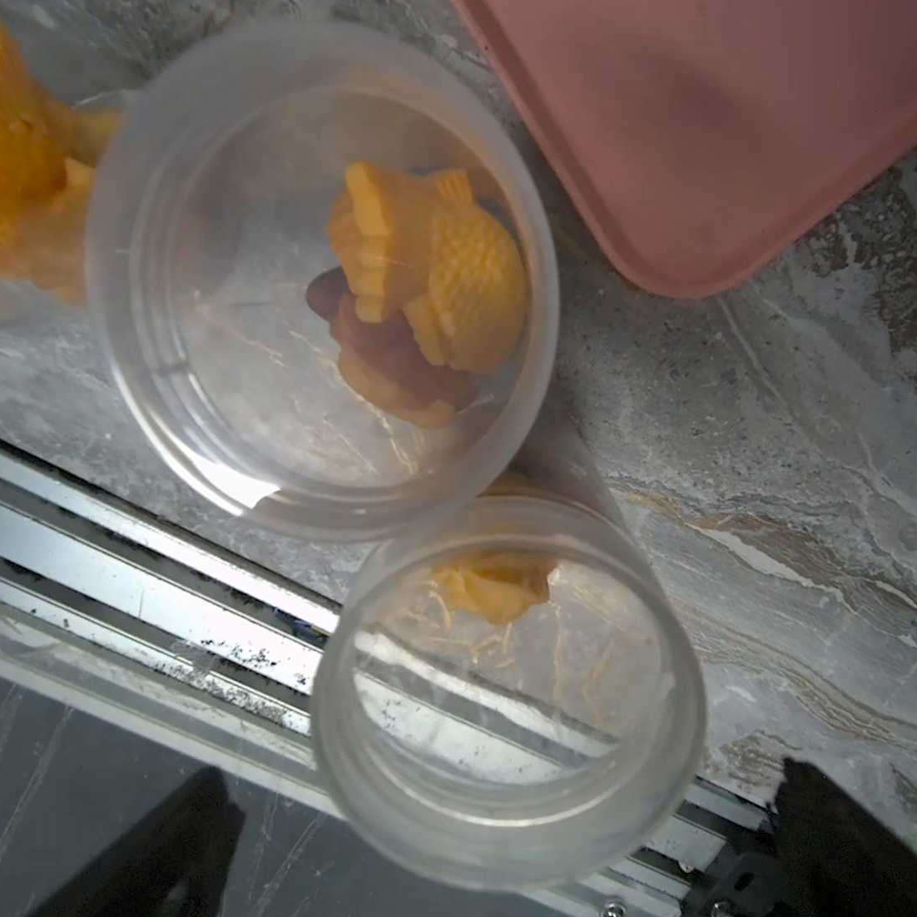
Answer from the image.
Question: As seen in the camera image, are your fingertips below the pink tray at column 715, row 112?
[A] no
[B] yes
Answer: B

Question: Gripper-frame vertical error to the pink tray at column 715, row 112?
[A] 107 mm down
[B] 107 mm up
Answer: B

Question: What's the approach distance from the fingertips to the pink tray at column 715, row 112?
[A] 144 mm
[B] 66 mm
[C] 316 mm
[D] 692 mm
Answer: A

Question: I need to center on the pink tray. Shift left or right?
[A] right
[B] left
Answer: A

